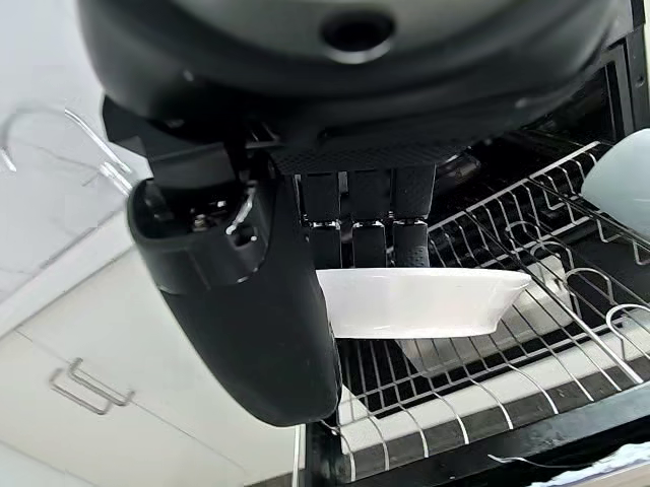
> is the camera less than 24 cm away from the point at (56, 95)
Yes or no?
No.
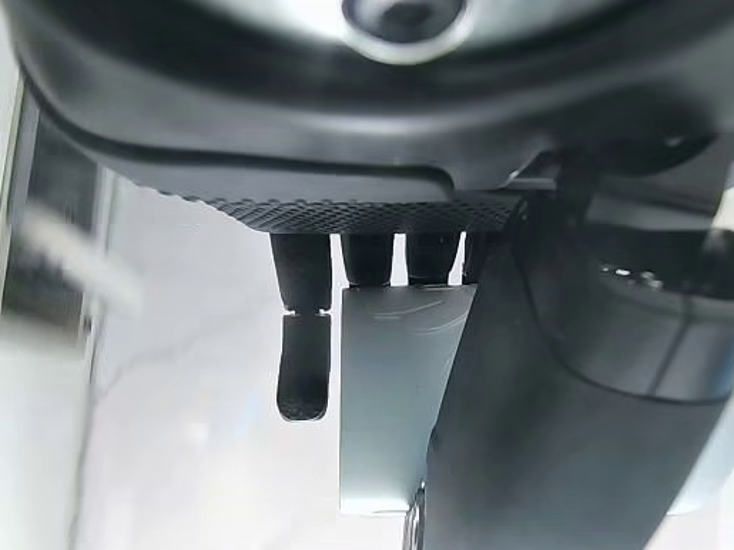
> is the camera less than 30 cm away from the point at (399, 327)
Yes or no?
Yes.
